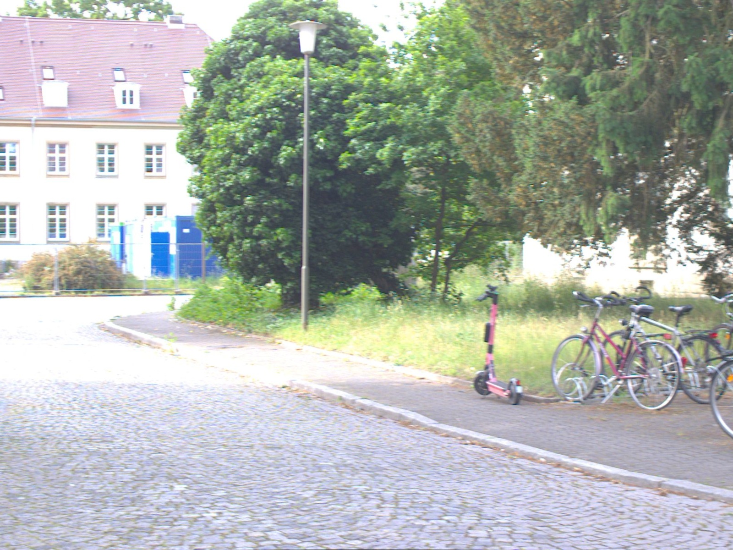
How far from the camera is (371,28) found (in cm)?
3205

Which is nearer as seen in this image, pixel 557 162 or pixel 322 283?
pixel 557 162

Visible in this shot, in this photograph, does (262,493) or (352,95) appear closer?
(262,493)

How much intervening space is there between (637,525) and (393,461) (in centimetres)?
305

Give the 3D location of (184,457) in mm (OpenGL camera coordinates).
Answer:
(-1391, -1381, -11975)

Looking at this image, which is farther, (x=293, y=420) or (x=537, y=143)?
(x=537, y=143)

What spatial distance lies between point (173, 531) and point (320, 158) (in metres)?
18.7

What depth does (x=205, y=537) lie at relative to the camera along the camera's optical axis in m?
8.51

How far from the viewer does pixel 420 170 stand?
95.7ft

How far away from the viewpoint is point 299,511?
366 inches

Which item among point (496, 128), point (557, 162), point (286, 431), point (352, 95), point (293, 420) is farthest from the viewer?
point (352, 95)

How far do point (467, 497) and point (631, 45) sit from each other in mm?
13542

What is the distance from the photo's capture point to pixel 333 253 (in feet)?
99.4

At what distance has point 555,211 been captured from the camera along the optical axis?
26.1m

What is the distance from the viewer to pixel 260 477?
1084 centimetres

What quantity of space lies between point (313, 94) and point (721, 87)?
10737 millimetres

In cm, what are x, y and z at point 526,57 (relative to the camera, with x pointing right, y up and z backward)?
(247, 333, -2426)

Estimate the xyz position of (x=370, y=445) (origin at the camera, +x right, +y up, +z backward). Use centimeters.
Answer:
(3, -139, -1288)

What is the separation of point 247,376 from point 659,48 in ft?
23.6

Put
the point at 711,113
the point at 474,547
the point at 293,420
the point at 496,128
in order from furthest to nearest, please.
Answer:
the point at 496,128
the point at 711,113
the point at 293,420
the point at 474,547

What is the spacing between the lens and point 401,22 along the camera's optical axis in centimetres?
3126

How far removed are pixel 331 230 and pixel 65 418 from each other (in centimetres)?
1556

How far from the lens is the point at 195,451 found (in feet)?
40.3
